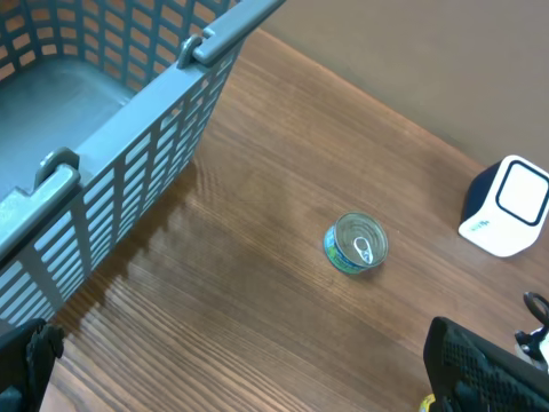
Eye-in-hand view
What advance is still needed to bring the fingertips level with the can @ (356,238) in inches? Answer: 13.2 inches
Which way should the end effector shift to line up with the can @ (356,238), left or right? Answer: right
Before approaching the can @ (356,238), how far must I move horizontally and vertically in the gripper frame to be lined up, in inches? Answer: right 5.8 inches, down 6.8 inches
